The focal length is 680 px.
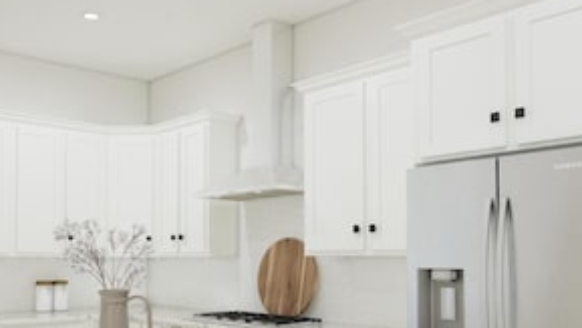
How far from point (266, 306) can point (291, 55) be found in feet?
5.86

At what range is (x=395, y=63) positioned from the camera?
3774 mm

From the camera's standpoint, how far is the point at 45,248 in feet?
16.8

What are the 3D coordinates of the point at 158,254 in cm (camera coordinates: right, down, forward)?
(-107, 72, 529)

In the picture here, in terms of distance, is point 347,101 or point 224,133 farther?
point 224,133

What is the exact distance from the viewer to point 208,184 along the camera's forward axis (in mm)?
4950

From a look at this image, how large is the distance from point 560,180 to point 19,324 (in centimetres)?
369

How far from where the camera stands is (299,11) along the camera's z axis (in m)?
4.65

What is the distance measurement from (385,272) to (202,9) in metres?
2.09

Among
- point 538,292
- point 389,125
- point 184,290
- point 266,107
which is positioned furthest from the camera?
point 184,290

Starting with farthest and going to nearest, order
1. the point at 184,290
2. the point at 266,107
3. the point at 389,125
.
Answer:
1. the point at 184,290
2. the point at 266,107
3. the point at 389,125

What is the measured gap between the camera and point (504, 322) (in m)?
2.68

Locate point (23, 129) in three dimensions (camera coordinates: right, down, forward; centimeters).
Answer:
(-206, -26, 511)

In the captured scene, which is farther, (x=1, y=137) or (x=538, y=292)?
(x=1, y=137)

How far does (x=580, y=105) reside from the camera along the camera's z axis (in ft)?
9.00

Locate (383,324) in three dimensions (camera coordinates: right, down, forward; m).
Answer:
(0.56, 0.98, 4.04)

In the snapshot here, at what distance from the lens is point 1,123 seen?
16.4ft

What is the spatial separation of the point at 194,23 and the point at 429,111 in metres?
2.20

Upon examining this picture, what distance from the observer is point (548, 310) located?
258 centimetres

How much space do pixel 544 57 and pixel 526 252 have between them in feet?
2.65

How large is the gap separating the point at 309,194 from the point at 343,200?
271mm

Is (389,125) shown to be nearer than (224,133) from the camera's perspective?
Yes

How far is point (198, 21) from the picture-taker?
4784 millimetres
